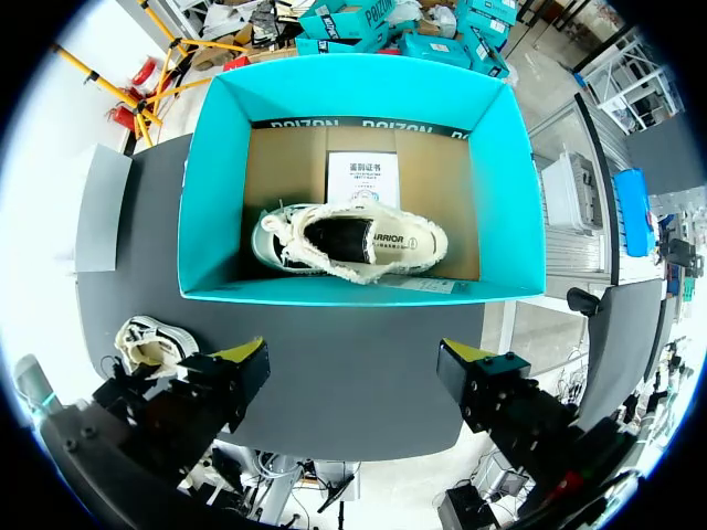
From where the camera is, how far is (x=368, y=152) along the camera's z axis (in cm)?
34.6

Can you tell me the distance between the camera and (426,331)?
0.352 meters

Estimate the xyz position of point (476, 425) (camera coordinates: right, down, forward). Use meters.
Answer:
(0.048, 0.064, 0.066)

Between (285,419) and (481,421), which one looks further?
(285,419)

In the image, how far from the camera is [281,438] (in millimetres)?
352

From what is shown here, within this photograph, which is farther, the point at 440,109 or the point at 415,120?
the point at 415,120

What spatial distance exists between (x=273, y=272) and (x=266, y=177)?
0.156m

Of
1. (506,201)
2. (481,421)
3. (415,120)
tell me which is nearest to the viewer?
(481,421)

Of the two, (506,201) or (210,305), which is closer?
(506,201)

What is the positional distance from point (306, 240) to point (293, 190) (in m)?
0.129

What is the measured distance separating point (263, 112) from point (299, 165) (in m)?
0.114

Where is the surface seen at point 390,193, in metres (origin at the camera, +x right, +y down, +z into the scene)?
(0.054, -0.107, 0.347)

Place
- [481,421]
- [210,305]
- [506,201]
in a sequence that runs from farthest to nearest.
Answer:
[210,305]
[506,201]
[481,421]

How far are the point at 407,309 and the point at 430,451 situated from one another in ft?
1.114

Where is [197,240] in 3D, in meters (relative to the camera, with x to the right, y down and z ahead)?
(-0.181, -0.026, 0.222)

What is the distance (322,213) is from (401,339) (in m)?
0.229

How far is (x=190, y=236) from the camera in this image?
0.209 m

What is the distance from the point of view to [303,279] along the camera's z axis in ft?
0.976

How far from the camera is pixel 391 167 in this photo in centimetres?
34.6

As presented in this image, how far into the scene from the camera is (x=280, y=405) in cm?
35.1

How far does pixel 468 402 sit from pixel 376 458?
0.448 metres

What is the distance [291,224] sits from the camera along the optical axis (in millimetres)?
268

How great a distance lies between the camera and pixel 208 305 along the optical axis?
0.348 metres
